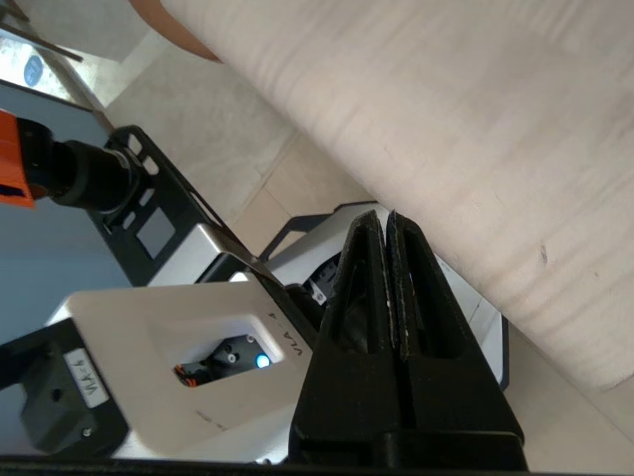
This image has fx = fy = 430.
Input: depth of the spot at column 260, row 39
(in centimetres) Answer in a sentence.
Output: From the lens, the spot at column 260, row 39 is about 32.4cm away.
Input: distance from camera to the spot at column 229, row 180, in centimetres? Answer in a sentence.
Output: The spot at column 229, row 180 appears at a camera distance of 137.8cm.
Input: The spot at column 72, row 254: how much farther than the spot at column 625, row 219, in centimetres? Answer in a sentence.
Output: The difference in camera distance, the spot at column 72, row 254 minus the spot at column 625, row 219, is 79.6cm.
